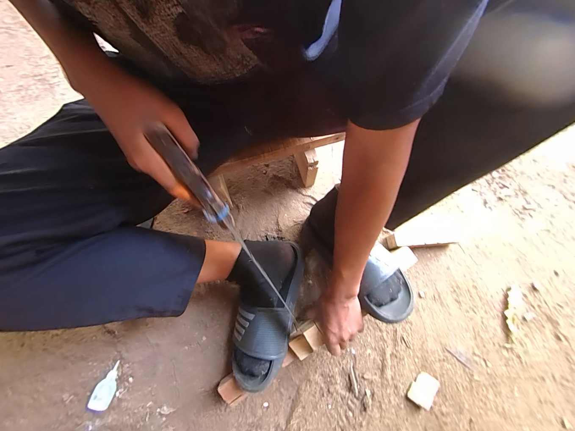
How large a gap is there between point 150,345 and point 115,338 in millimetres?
80

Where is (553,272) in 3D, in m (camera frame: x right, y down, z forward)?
(0.618, 0.131, 0.563)

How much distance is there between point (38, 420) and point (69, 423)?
5.7cm

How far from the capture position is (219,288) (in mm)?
520

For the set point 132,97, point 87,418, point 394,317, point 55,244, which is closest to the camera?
point 132,97

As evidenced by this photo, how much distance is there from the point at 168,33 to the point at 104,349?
0.585 metres

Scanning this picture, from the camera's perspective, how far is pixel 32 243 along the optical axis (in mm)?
247

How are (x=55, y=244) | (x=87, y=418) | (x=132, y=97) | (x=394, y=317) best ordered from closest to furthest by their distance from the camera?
(x=132, y=97) → (x=55, y=244) → (x=394, y=317) → (x=87, y=418)

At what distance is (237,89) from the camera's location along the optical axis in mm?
383

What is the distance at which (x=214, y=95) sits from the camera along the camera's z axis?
0.379 metres

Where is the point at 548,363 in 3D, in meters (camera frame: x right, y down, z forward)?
(0.535, 0.305, 0.498)

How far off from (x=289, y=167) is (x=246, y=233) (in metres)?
0.196

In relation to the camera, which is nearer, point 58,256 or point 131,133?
point 131,133

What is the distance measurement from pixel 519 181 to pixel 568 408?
0.512 metres

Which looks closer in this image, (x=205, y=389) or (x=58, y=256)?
(x=58, y=256)

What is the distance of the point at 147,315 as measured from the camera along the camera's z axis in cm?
36.8

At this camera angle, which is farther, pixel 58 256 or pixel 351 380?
pixel 351 380

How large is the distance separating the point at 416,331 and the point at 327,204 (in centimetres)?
32.7

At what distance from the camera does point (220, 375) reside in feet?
1.574

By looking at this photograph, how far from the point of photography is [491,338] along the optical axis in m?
0.504

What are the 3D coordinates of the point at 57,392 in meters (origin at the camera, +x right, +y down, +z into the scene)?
(-0.443, 0.341, 0.468)

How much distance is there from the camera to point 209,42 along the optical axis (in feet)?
0.812

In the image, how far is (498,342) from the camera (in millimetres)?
503
